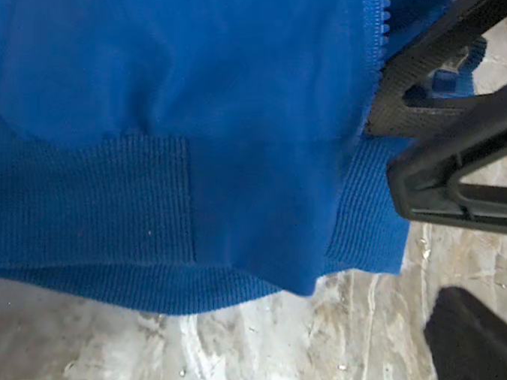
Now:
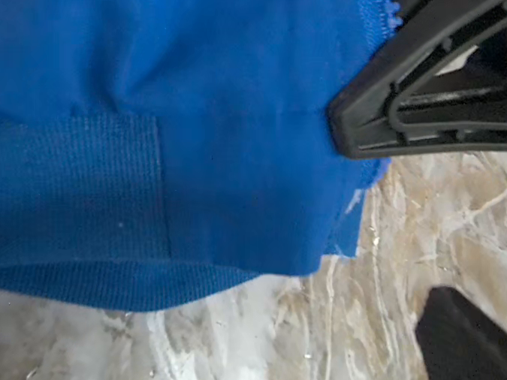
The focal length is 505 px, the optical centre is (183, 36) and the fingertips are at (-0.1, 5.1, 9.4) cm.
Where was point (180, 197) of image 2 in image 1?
[206, 210]
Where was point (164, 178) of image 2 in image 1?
[192, 193]
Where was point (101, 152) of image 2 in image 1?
[132, 168]
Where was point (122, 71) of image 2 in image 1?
[158, 97]
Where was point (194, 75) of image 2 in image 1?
[225, 102]
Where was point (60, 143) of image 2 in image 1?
[94, 159]
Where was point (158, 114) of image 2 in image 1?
[187, 137]
